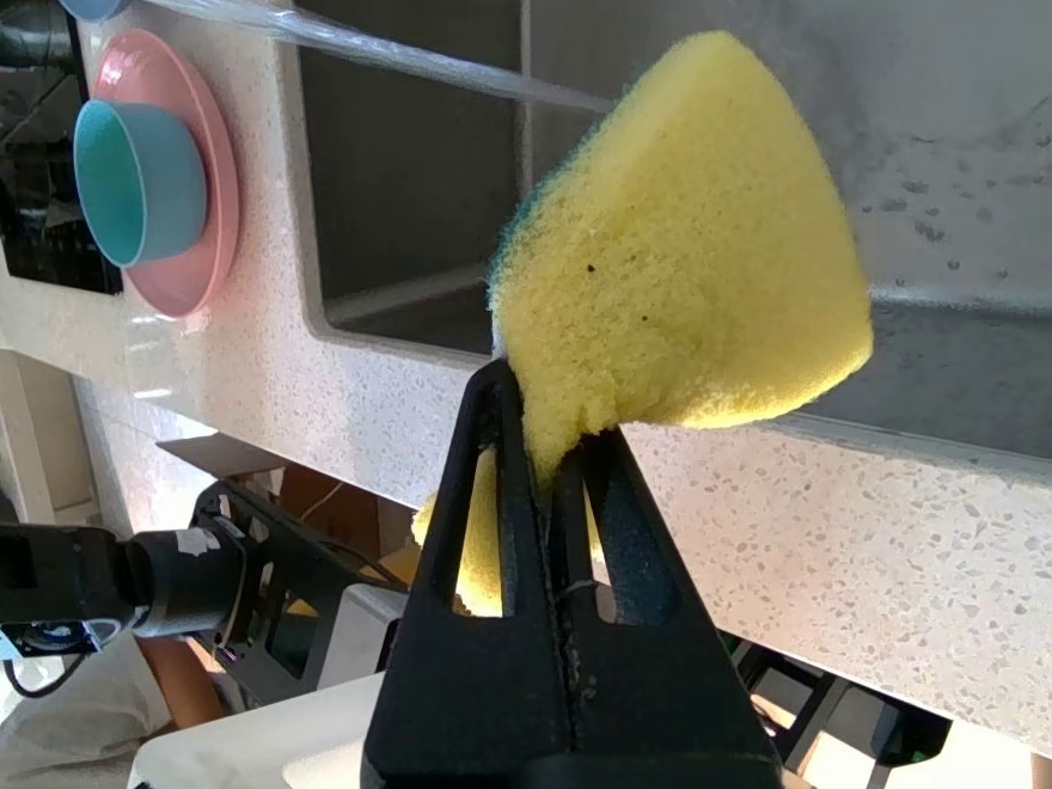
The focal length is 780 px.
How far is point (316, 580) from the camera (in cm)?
60.9
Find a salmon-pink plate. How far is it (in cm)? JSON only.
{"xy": [145, 74], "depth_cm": 53.5}
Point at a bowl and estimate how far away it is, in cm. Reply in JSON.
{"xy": [139, 170], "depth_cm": 50.0}
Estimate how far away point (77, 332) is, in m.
0.823
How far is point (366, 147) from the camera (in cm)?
53.2
